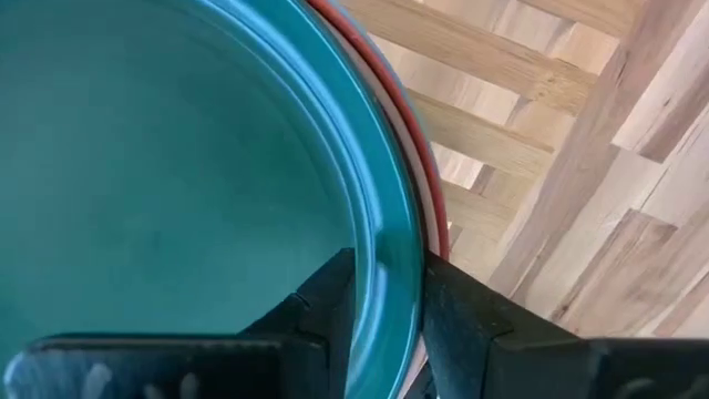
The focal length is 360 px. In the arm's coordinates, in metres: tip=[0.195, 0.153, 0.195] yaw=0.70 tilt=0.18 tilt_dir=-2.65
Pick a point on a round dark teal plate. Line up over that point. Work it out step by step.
Round dark teal plate: at (166, 166)
Going straight down, the gripper lands at: (389, 265)
Gap right in the picture ≈ -0.076 m
Gap up in the picture ≈ 0.028 m
Picture right, in the arm's axes = (cos(yaw), sin(yaw)) = (cos(0.70), sin(0.70)) = (0.765, 0.644)
Picture up, in the arm's axes = (-sin(yaw), cos(yaw)) = (-0.644, 0.765)
Move = gap right × picture right + gap up × picture up = -0.076 × (0.765, 0.644) + 0.028 × (-0.644, 0.765) = (-0.076, -0.028) m
Goal = tip + move = (0.195, 0.153) + (-0.076, -0.028) = (0.119, 0.125) m
Length of the move = √((-0.076)² + (-0.028)²) = 0.081 m
Lined up before moving (within 0.02 m)? 0.081 ≥ 0.02, so no
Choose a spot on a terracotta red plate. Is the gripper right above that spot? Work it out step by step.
Terracotta red plate: at (435, 211)
Going straight down, the gripper lands at: (389, 265)
Gap right in the picture ≈ 0.012 m
Gap up in the picture ≈ 0.021 m
Picture right, in the arm's axes = (cos(yaw), sin(yaw)) = (cos(0.70), sin(0.70)) = (0.765, 0.644)
Picture up, in the arm's axes = (-sin(yaw), cos(yaw)) = (-0.644, 0.765)
Move = gap right × picture right + gap up × picture up = 0.012 × (0.765, 0.644) + 0.021 × (-0.644, 0.765) = (-0.004, 0.024) m
Goal = tip + move = (0.195, 0.153) + (-0.004, 0.024) = (0.191, 0.177) m
Length of the move = √((-0.004)² + 0.024²) = 0.024 m
Lined up (within 0.02 m)? 0.024 ≥ 0.02, so no
